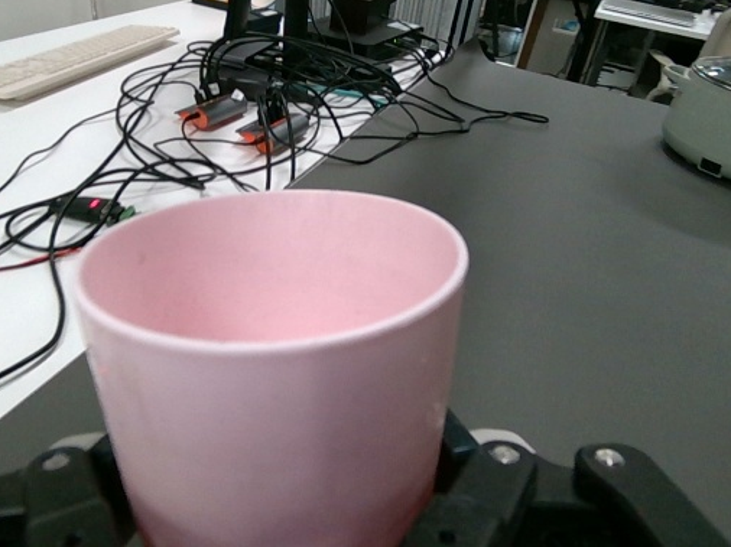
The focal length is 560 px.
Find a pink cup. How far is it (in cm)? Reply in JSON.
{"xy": [273, 348], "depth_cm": 7.6}
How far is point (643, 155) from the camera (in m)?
0.904
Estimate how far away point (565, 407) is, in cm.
44.4
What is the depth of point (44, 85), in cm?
86.2
